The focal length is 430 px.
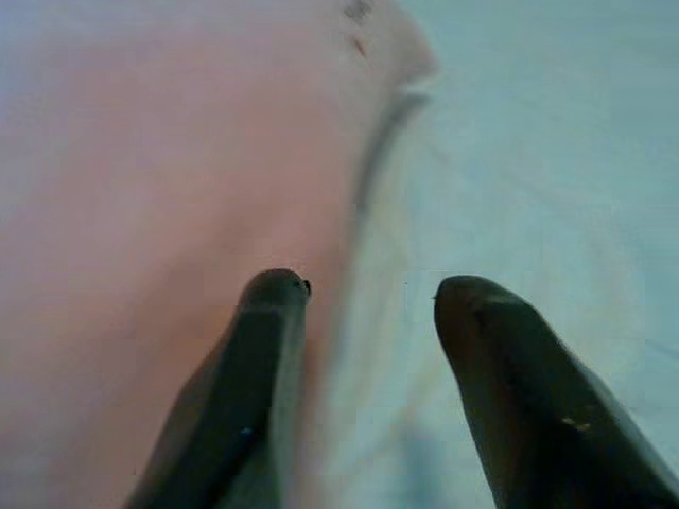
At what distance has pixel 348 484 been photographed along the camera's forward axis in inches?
6.31

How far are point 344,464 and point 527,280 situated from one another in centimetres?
13.2

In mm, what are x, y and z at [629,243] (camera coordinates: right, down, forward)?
(169, -6, 248)

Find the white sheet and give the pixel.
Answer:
(529,158)

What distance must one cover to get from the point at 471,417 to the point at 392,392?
0.103m

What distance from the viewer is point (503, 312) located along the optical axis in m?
0.075

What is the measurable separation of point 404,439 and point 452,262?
97 mm

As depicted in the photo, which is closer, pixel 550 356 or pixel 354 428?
pixel 550 356

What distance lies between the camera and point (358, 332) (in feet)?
0.643

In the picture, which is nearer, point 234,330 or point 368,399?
point 234,330

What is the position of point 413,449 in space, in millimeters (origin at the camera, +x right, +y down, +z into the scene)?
(29, 76, 168)

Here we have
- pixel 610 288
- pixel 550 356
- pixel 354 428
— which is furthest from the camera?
pixel 610 288

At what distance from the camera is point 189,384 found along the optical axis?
0.217ft

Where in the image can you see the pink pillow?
[158, 212]

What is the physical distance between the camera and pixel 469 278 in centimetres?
9.4

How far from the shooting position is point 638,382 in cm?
18.8

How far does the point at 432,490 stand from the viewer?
15.9cm

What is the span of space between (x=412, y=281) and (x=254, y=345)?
159 mm

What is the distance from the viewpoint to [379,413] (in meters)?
0.178
